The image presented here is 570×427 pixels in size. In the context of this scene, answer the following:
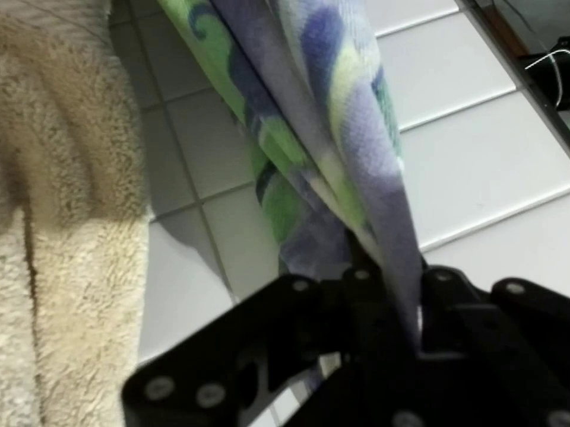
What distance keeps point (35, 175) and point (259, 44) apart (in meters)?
0.093

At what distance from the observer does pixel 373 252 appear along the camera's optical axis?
0.143 m

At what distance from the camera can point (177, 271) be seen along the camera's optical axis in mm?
242

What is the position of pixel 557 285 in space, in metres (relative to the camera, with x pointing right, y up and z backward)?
(0.153, -0.041, -0.240)

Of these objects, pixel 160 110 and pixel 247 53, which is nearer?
pixel 247 53

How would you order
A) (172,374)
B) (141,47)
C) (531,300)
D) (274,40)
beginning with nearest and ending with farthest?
(172,374), (531,300), (274,40), (141,47)

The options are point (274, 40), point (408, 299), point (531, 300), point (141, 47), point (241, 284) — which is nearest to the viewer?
point (531, 300)

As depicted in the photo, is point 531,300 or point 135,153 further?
point 135,153

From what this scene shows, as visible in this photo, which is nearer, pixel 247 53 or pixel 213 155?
pixel 247 53

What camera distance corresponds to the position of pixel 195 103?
0.920 ft

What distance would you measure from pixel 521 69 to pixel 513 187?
0.092m

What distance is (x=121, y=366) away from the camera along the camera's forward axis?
0.167m

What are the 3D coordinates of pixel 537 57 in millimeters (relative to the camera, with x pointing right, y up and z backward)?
(683, 423, -1152)

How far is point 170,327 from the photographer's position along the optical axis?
231mm

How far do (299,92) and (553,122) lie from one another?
0.687 ft

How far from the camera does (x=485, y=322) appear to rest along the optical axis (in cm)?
9.7

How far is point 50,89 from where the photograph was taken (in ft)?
0.539

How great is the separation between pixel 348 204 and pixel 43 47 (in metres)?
0.122

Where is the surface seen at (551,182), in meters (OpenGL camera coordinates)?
(0.164, 0.019, -0.262)

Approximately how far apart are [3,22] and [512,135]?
27.2 centimetres

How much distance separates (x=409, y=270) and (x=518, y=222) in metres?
0.157

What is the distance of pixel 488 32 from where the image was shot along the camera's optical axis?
0.305 m

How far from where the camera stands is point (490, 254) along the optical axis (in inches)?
9.71
